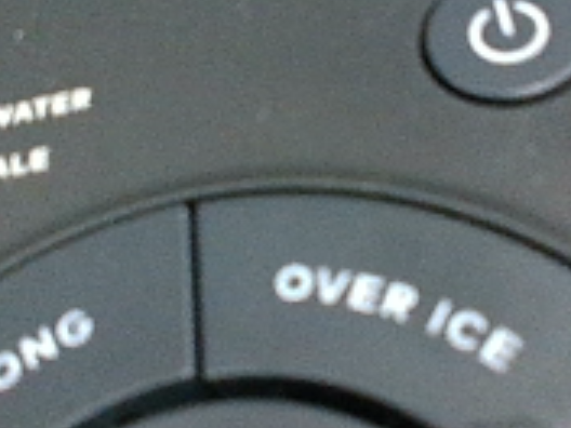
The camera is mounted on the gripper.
The camera sees the point at x=72, y=393 at a depth of 6cm.
The camera sees the point at x=1, y=423 at a depth of 6cm.
The camera sees the point at x=53, y=179 at a depth of 7cm.
